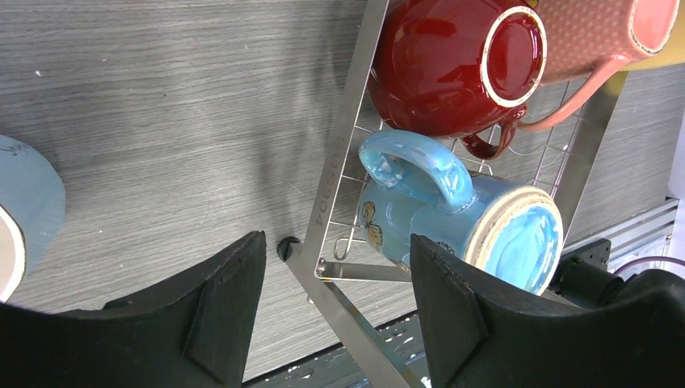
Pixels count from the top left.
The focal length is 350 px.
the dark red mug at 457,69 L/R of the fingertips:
Right.
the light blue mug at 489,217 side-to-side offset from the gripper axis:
Right 7.9 cm.
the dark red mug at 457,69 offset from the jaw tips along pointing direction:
10.2 cm.
